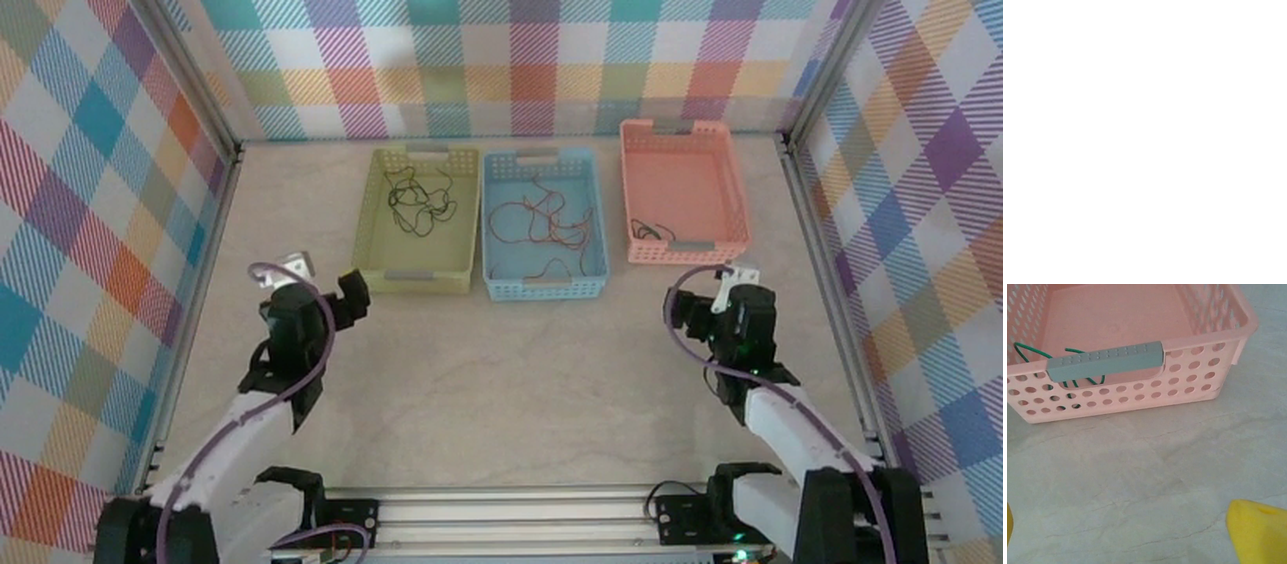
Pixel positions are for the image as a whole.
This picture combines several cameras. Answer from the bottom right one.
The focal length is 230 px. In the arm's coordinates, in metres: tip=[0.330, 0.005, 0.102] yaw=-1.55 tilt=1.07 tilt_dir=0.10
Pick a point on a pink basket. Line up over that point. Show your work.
Pink basket: at (1123, 398)
Spot straight below the gripper: (1136, 545)
Gap right in the image ≈ -0.003 m
Gap up in the image ≈ 0.115 m
Image right, in the arm's axes = (cos(yaw), sin(yaw)) = (cos(-1.55), sin(-1.55)) = (0.021, -1.000)
Image up, in the arm's axes = (-sin(yaw), cos(yaw)) = (1.000, 0.021)
Move = gap right * image right + gap up * image up = -0.003 * (0.021, -1.000) + 0.115 * (1.000, 0.021) = (0.115, 0.005) m
Target = tip + move = (0.330, 0.005) + (0.115, 0.005) = (0.445, 0.010) m
Length of the move = sqrt(0.115^2 + 0.005^2) = 0.115 m
Lined up to begin with (within 0.02 m)? 0.115 >= 0.02, so no
